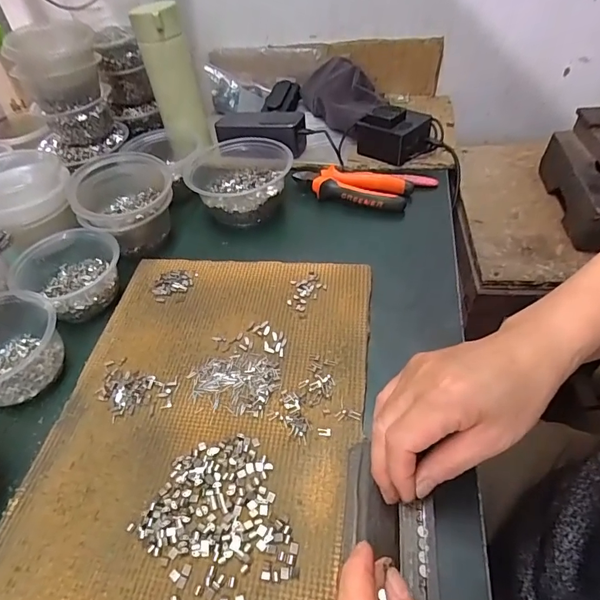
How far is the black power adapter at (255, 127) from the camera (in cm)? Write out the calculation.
Edge pixels: (215, 133), (306, 133)
Actual span ~ 13.6 cm
Span in the image = 306 - 215 = 91 px
Focal length ~ 420 px
Distance from the camera = focal length * actual span / span in the image = 420 * 13.6 / 91 = 62.8 cm
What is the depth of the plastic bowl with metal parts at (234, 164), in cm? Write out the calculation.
Edge pixels: (183, 170), (290, 169)
Actual span ~ 14.7 cm
Span in the image = sqrt((290 - 183)**2 + (170 - 169)**2) = 107 px
Distance from the camera = focal length * actual span / span in the image = 420 * 14.7 / 107 = 57.7 cm
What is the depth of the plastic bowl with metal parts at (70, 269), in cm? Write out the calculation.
Edge pixels: (9, 275), (119, 275)
Actual span ~ 12.2 cm
Span in the image = 119 - 9 = 110 px
Distance from the camera = focal length * actual span / span in the image = 420 * 12.2 / 110 = 46.6 cm
